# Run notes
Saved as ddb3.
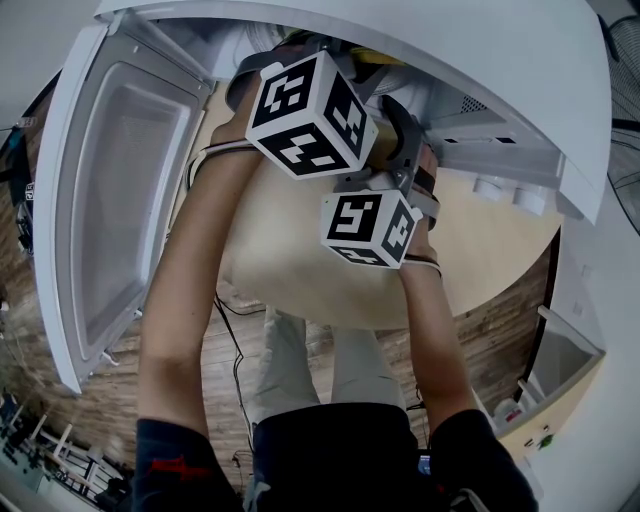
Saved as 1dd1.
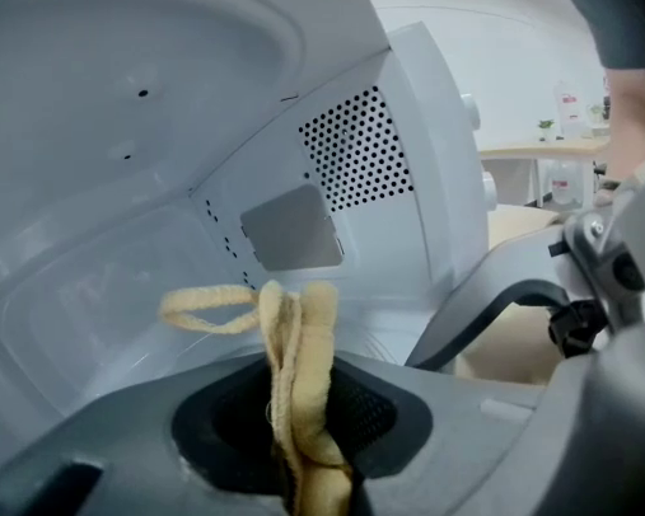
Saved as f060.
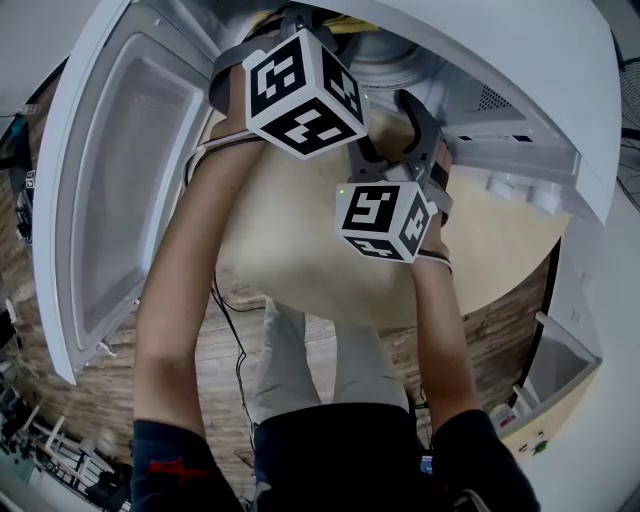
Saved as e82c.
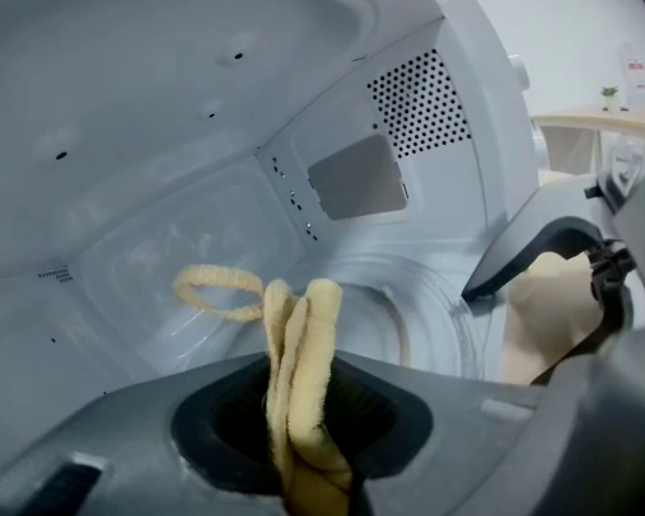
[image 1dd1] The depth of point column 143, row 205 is 146 mm.
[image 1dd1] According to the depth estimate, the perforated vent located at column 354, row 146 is 107 mm from the camera.
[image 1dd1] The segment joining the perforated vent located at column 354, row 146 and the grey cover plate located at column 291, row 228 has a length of 82 mm.
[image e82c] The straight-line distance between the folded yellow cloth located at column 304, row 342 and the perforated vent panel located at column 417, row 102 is 165 mm.
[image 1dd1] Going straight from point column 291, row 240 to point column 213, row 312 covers 160 mm.
